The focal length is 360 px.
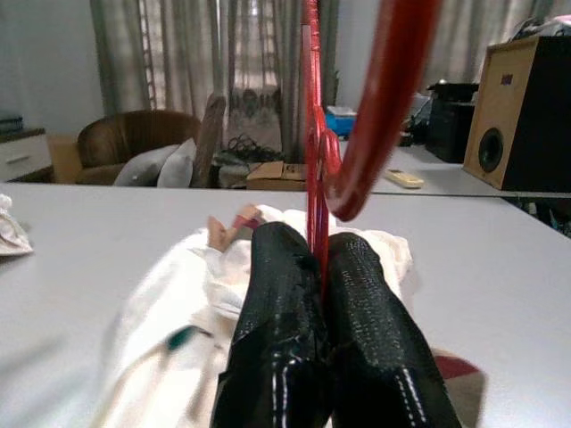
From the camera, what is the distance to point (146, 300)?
1.067 ft

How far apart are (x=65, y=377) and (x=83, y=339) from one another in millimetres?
50

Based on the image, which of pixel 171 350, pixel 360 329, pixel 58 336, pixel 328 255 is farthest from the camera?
pixel 58 336

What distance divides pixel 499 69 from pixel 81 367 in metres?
1.067

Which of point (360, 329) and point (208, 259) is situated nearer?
point (360, 329)

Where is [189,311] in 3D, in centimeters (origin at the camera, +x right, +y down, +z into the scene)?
(-7.5, 8.3, 29.6)

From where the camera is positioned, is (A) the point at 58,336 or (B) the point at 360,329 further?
(A) the point at 58,336

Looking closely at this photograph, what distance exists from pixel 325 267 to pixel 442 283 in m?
0.446

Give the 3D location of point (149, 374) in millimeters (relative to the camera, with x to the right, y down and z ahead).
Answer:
(-90, 112, 245)

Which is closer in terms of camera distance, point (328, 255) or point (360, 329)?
point (360, 329)

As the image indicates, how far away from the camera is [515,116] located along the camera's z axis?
32.77 inches

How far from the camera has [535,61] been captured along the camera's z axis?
0.777 metres

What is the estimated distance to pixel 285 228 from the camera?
0.285 feet

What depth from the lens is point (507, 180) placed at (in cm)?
86.4

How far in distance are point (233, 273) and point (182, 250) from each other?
0.290ft

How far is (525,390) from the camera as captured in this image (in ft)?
1.018

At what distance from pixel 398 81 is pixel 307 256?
4.0 centimetres

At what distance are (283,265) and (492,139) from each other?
1023 mm

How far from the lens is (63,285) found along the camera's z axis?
0.452m

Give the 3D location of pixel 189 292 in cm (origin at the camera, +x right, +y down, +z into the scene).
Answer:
(-8.2, 7.3, 32.2)

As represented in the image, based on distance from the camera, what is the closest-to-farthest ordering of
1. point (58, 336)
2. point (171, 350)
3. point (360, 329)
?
point (360, 329)
point (171, 350)
point (58, 336)

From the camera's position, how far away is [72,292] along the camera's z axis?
1.442 feet

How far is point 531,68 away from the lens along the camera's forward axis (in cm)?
78.0
